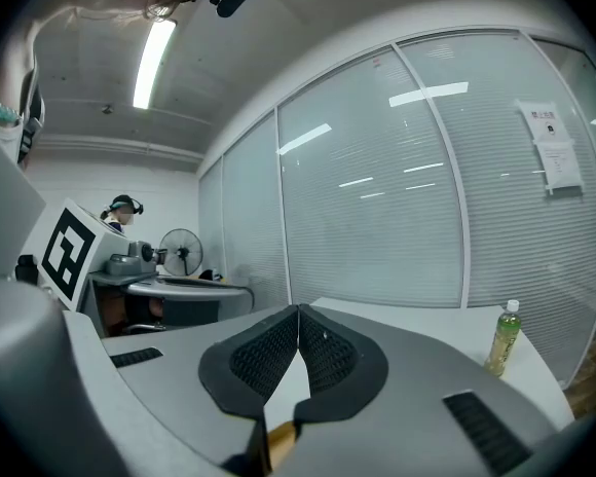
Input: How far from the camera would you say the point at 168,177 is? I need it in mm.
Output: It's about 2207 mm away.
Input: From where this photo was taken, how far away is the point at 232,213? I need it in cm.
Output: I'd say 165.3 cm.
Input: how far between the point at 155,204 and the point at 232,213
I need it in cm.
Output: Estimated: 178.9 cm.
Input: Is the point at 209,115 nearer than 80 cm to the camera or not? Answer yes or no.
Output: no
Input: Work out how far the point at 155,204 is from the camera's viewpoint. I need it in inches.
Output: Maybe 81.8 in.
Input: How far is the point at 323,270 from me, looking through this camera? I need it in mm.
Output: It's 977 mm away.
